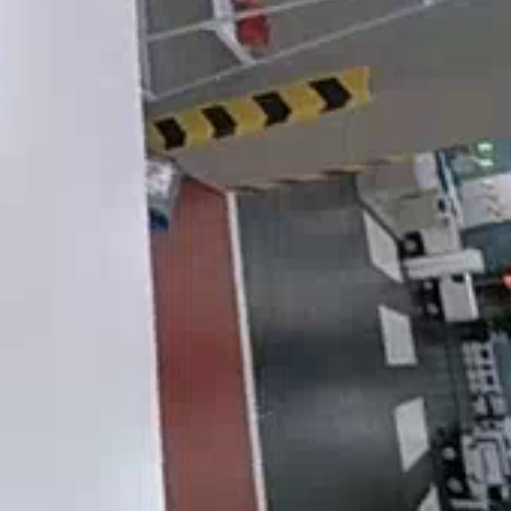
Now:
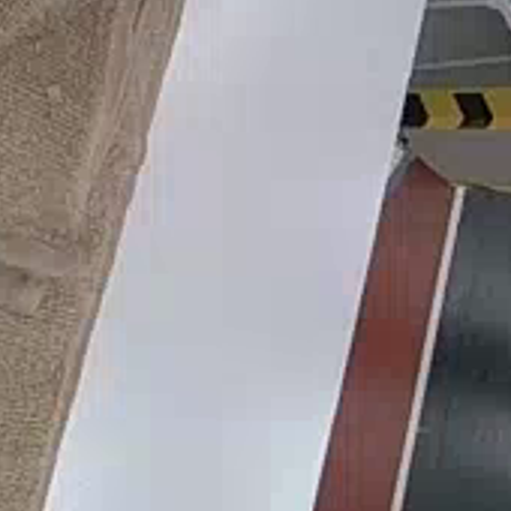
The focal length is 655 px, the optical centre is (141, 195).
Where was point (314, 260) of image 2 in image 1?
[101, 194]
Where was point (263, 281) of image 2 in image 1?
[62, 211]
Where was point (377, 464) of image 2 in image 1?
[233, 463]
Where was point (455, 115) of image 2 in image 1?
[207, 128]
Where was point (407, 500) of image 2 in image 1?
[268, 489]
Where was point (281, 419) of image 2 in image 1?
[110, 331]
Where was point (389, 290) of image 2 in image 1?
[197, 299]
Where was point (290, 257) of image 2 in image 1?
[80, 191]
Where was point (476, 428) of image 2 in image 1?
[305, 404]
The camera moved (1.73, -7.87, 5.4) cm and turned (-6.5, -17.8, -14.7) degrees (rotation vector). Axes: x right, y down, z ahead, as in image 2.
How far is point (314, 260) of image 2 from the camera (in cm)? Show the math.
In image 1: (101, 194)
Lens distortion: small
Without the rotation = (101, 194) rotated by (6.5, 17.8, 14.7) degrees = (318, 135)
Disparity in y = 135 - 260 = -125 px
Pixels from centre = 135 - 195 = -60 px
Depth = (focal length * move down - pixels from centre * move ahead) / disparity = (655 * (-7.87) - (-60) * 5.4) / (-125) = (-5154.85 - (-324)) / (-125) = -4830.85 / (-125) = 38.6 cm
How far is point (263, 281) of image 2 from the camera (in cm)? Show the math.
In image 1: (62, 211)
Lens distortion: small
Without the rotation = (62, 211) rotated by (6.5, 17.8, 14.7) degrees = (274, 142)
Disparity in y = 142 - 281 = -139 px
Pixels from centre = 142 - 195 = -53 px
Depth = (focal length * move down - pixels from centre * move ahead) / disparity = (655 * (-7.87) - (-53) * 5.4) / (-139) = (-5154.85 - (-286.2)) / (-139) = -4868.65 / (-139) = 35.0 cm
